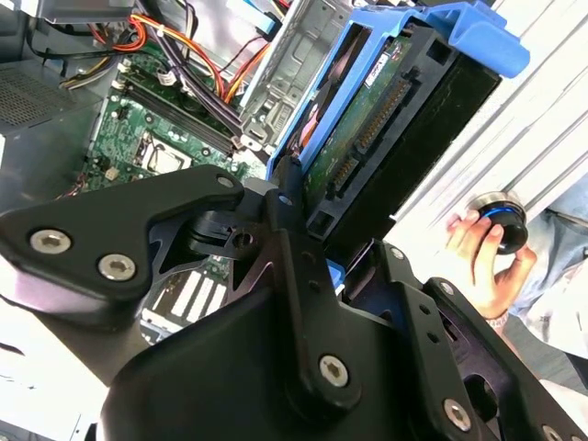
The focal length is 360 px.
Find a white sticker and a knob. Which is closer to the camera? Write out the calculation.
White sticker: at (384, 57), depth ≈ 12.2 cm
Knob: at (501, 207), depth ≈ 43.2 cm
Depths: 12.2 < 43.2
Closer to the camera: white sticker
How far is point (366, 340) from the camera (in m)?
0.084
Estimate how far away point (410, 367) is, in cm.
7.8
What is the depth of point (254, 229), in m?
0.113
